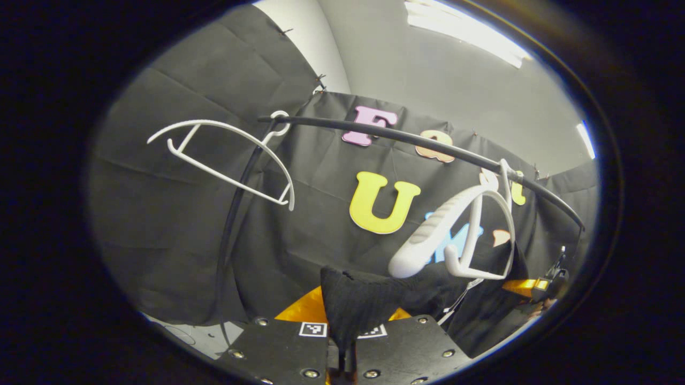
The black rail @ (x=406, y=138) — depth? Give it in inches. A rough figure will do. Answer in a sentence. The estimated depth of the black rail @ (x=406, y=138) from the camera is 9 inches.
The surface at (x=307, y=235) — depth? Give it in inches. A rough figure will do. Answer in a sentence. The estimated depth of the surface at (x=307, y=235) from the camera is 30 inches.
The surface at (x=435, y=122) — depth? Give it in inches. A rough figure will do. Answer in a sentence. The estimated depth of the surface at (x=435, y=122) from the camera is 37 inches.
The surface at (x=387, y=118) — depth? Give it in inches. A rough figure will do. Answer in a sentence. The estimated depth of the surface at (x=387, y=118) from the camera is 39 inches.
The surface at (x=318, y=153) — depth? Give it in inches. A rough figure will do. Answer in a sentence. The estimated depth of the surface at (x=318, y=153) from the camera is 37 inches.
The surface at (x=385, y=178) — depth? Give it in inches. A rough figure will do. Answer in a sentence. The estimated depth of the surface at (x=385, y=178) from the camera is 33 inches.
